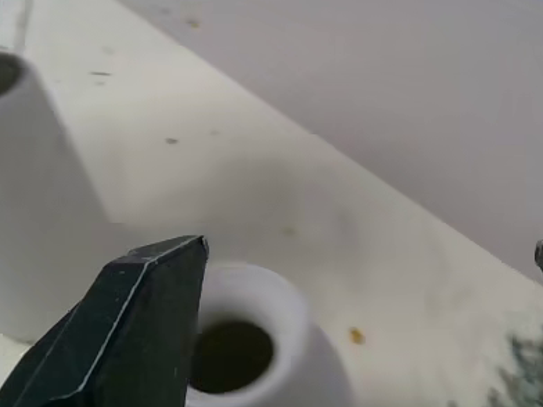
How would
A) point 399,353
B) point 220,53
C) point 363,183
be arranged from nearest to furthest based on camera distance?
point 399,353
point 363,183
point 220,53

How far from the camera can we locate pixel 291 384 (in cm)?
14.4

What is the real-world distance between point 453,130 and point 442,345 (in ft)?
0.68

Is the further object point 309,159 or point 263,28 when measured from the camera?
point 263,28

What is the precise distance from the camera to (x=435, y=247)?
1.152 feet

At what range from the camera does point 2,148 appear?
23.2 centimetres

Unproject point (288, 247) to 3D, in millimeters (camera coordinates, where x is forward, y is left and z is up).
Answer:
(351, -12, -28)

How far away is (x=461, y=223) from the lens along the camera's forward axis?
0.37 m

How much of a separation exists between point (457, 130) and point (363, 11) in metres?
0.22

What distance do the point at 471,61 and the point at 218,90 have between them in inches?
9.88

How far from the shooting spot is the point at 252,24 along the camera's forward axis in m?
0.57

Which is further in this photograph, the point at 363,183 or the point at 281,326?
the point at 363,183

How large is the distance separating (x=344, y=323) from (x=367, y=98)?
9.21 inches

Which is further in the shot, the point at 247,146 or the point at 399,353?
the point at 247,146

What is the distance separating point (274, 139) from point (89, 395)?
1.241 ft

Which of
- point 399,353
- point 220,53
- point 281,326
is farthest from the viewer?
point 220,53

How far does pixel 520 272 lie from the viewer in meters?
0.34

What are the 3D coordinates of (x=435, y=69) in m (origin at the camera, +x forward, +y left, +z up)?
(0.510, -0.157, 0.128)

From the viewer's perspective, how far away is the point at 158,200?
0.38 metres

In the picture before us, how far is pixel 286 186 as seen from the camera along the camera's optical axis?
0.39 meters

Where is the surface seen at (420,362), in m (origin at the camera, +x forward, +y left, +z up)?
(0.289, -0.080, -0.086)

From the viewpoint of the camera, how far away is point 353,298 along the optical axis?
1.053 feet

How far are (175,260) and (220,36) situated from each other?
49.6cm
